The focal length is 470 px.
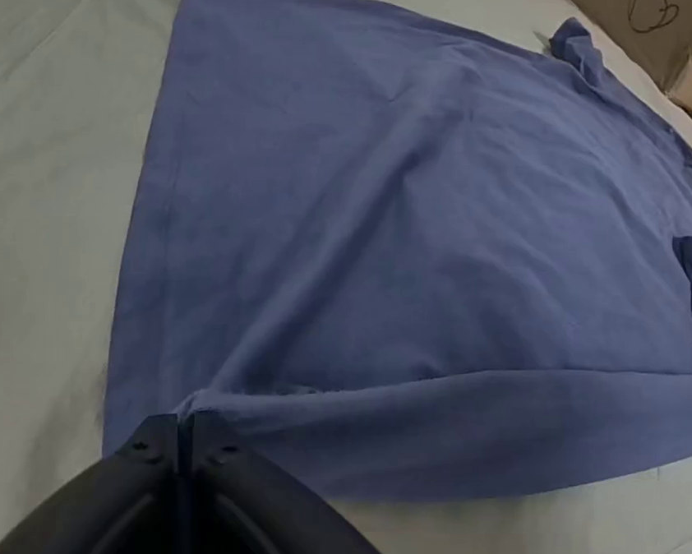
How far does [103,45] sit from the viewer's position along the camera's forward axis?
0.273 m

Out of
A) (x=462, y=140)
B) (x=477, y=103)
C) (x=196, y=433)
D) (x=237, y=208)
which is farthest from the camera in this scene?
(x=477, y=103)

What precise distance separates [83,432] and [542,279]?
0.828 feet

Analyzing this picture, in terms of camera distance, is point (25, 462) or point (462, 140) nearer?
point (25, 462)

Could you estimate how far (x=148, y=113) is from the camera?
0.815ft

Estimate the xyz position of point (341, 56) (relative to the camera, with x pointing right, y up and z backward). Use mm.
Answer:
(4, 173, -349)

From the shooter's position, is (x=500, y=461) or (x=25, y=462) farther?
(x=500, y=461)

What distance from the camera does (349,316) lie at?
214 millimetres

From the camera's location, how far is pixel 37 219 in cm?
18.5

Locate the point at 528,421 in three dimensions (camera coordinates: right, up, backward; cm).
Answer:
(8.4, -6.4, -19.9)

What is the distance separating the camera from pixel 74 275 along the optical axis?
0.584 feet

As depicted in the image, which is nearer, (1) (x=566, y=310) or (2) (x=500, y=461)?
(2) (x=500, y=461)

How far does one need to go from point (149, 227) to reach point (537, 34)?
2.051 feet

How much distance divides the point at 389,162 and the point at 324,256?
8.8cm

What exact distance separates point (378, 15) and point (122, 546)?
1.520 feet

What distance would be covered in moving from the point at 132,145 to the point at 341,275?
134 millimetres

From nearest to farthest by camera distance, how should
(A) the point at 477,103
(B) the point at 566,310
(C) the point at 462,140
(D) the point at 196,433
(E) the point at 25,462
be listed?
(D) the point at 196,433 < (E) the point at 25,462 < (B) the point at 566,310 < (C) the point at 462,140 < (A) the point at 477,103

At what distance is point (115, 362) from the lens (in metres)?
0.165

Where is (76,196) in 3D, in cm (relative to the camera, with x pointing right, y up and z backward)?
(-13.0, 3.8, -19.9)

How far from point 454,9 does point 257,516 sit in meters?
0.606

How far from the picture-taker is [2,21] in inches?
10.13

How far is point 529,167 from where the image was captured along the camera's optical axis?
344 millimetres

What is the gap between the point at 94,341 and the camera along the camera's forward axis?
0.548 ft
